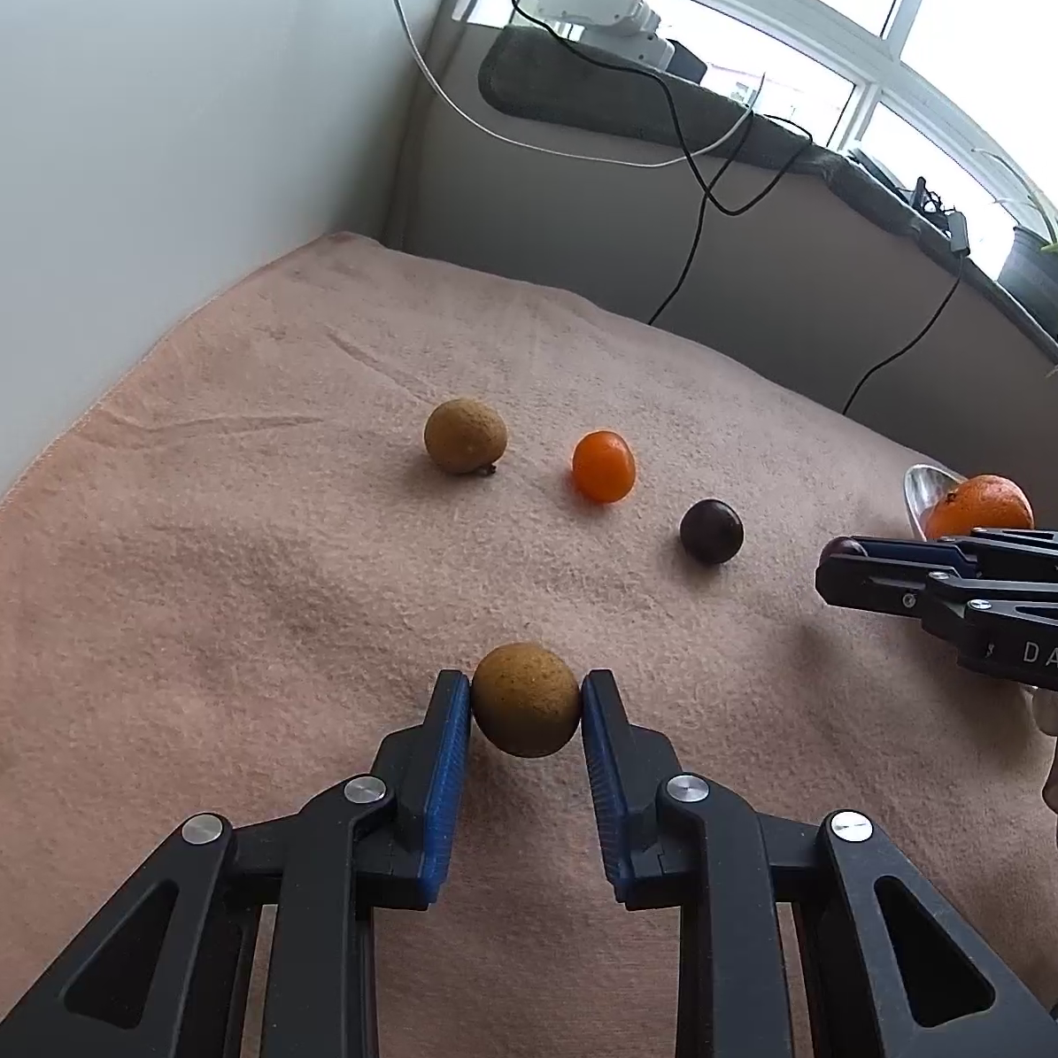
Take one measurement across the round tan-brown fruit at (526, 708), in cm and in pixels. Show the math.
Physical size: about 2.6 cm
Opposite edges: (526, 642), (526, 758)
Apparent size = 758 - 642 = 116 px
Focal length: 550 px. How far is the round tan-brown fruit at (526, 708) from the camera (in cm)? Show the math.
Distance = focal length * physical size / apparent size = 550 * 2.6 / 116 = 12.3 cm
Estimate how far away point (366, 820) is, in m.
0.070
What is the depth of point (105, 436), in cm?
15.0
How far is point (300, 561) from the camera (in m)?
0.148
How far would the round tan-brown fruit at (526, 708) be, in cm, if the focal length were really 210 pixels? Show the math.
Distance = focal length * physical size / apparent size = 210 * 2.6 / 116 = 4.7 cm
